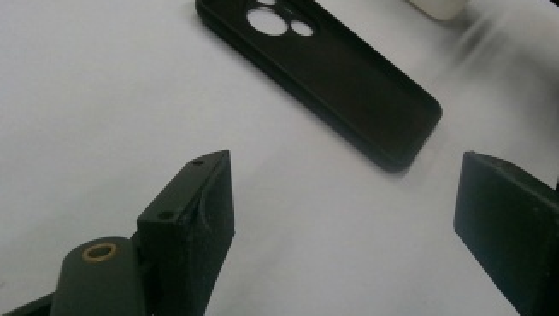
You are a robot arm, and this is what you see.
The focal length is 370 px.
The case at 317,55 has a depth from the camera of 9.9in.
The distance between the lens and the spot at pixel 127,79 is 7.8in.
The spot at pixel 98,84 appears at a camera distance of 7.5in.
